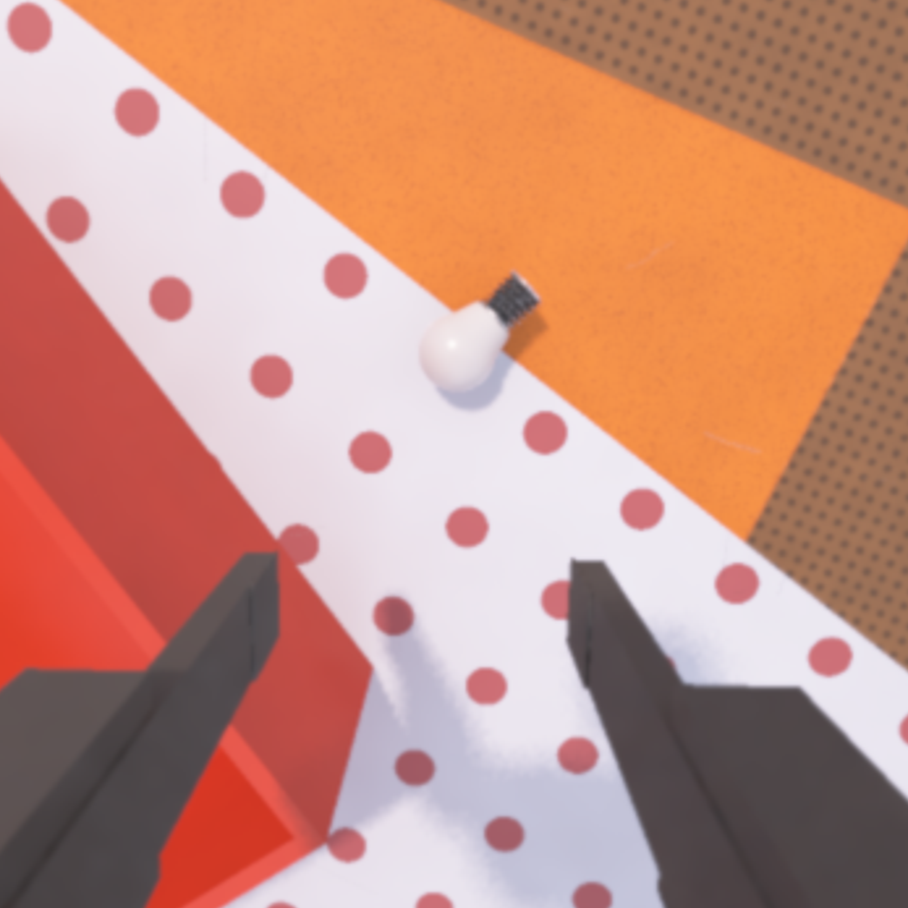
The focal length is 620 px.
Break down the path from the hand to the bulb into its three gripper-frame parts.
A: 1.3 cm right / 5.5 cm down / 5.4 cm forward
B: 1.3 cm right / 5.5 cm up / 5.4 cm forward
B
Checking alignment with the point at x=485, y=545: does the arm go left or right?
A: left
B: right
B
What side-to-side motion aligns the claw with the point at x=660, y=223?
A: 7.3 cm left
B: 7.3 cm right
B
my fingertips and the point at x=320, y=58, less than 8 cm apart?
A: Yes
B: No
B
The point at x=485, y=545 — how far ahead of the fingertips along the approach axis?
A: 7.4 cm
B: 4.7 cm
A
Looking through the gripper camera, what's the vertical distance between the gripper's aim line and the point at x=660, y=223?
A: 9.0 cm up
B: 9.0 cm down
A
